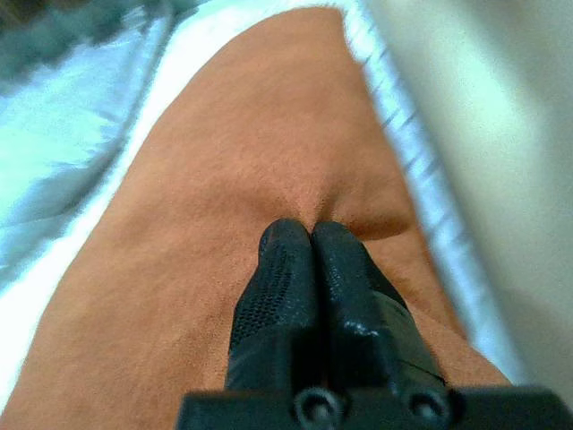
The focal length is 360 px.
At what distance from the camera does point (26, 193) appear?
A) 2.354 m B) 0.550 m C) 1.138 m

B) 0.550 m

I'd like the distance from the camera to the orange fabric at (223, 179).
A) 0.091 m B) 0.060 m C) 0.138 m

C) 0.138 m

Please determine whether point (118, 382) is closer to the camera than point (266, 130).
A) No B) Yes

B) Yes

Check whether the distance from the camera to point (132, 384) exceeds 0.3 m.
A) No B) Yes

A) No

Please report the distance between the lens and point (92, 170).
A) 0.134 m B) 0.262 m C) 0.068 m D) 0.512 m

D) 0.512 m

